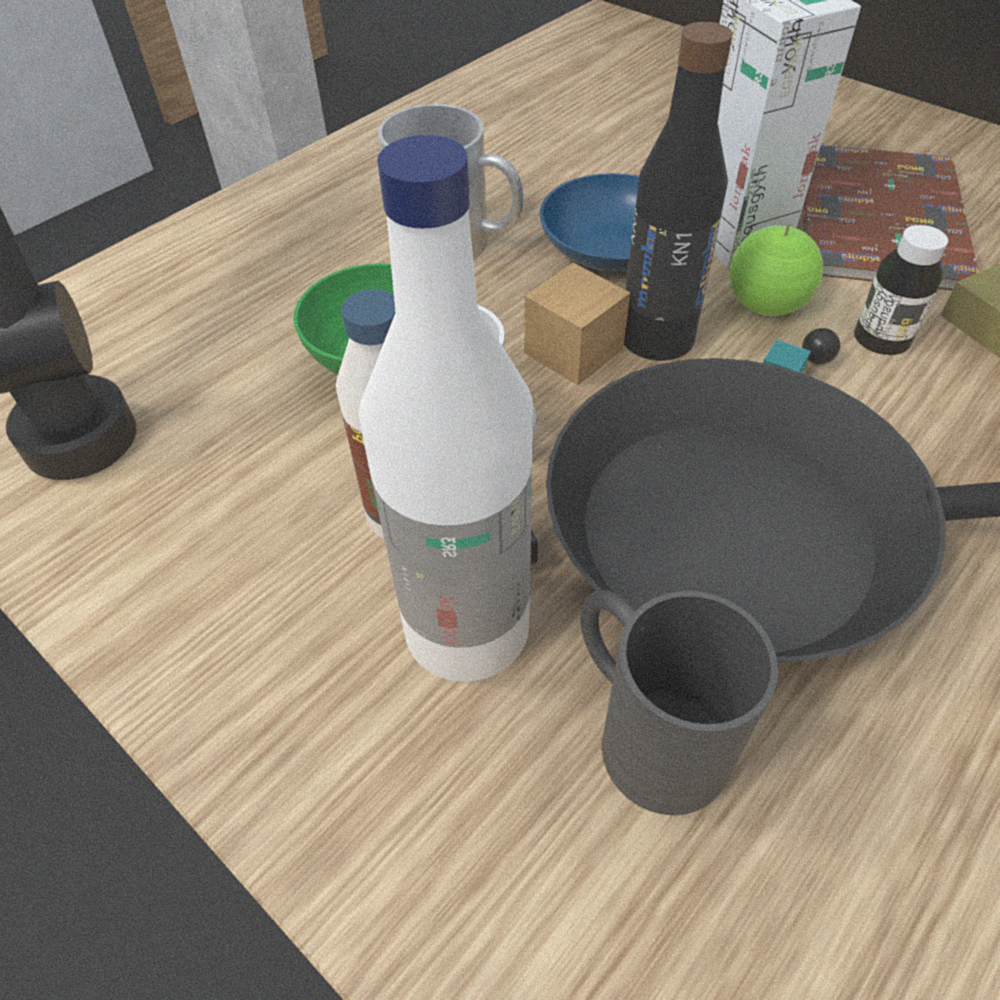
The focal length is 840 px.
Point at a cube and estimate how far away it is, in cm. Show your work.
Pixel: (575, 322)
Edge pixels: (546, 366), (601, 278)
Apparent size = √((601 − 546)² + (366 − 278)²) = 104 px
Actual size ≈ 7.8 cm
Depth = focal length × actual size / apparent size = 840 × 7.8 / 104 = 63.0 cm
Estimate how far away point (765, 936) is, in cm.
40.0
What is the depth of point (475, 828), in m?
0.434
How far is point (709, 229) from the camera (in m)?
0.574
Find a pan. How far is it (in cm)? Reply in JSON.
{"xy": [754, 501], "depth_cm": 56.2}
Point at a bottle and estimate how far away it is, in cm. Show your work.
Pixel: (679, 204)
Edge pixels: (647, 358), (714, 23)
Apparent size = √((714 − 647)² + (358 − 23)²) = 342 px
Actual size ≈ 23.3 cm
Depth = focal length × actual size / apparent size = 840 × 23.3 / 342 = 57.2 cm
